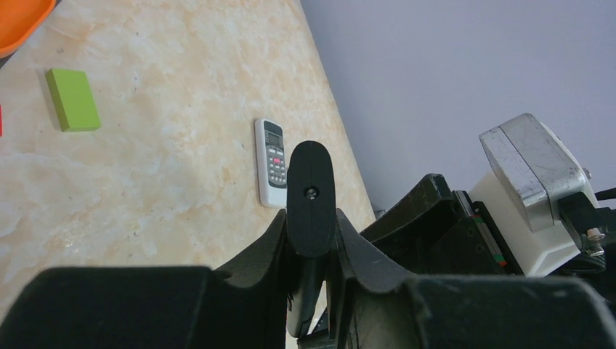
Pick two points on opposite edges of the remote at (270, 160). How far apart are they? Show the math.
Real size: about 13.2 cm
Opposite edges: (268, 121), (274, 207)
Size in pixels = sqrt((274 - 268)^2 + (207 - 121)^2) = 86 px
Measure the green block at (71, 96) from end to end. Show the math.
Real size: about 5.3 cm
Opposite edges: (63, 69), (82, 130)
Size in pixels = sqrt((82 - 63)^2 + (130 - 69)^2) = 64 px
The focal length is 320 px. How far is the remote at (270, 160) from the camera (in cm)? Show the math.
Depth = focal length * real size / size in pixels = 320 * 13.2 / 86 = 49.1 cm
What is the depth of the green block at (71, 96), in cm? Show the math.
Depth = focal length * real size / size in pixels = 320 * 5.3 / 64 = 26.5 cm
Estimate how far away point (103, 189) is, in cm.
27.7
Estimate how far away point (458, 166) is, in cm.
75.1
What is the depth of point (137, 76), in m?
0.330
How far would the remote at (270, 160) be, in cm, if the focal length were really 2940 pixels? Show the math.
Depth = focal length * real size / size in pixels = 2940 * 13.2 / 86 = 451.3 cm
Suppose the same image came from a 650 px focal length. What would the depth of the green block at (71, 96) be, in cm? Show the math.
Depth = focal length * real size / size in pixels = 650 * 5.3 / 64 = 53.8 cm
